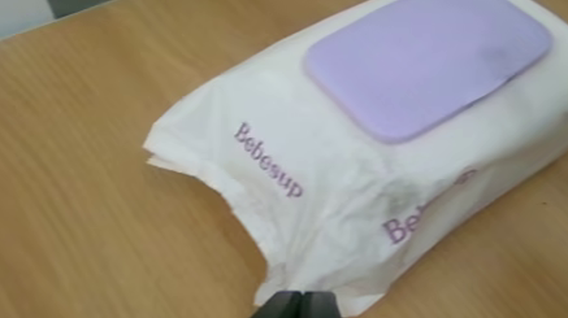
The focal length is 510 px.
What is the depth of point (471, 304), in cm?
26.1
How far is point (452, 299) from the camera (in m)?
0.261
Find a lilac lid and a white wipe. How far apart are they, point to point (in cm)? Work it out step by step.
Lilac lid: at (404, 68), depth ≈ 23.1 cm
White wipe: at (341, 208), depth ≈ 20.3 cm
Offset across the image ≈ 6.8 cm
Depth offset = 23.1 - 20.3 = 2.8 cm
Total distance = √(offset across the image² + depth offset²) = √(6.8² + 2.8²) = 7.4 cm
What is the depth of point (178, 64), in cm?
32.4
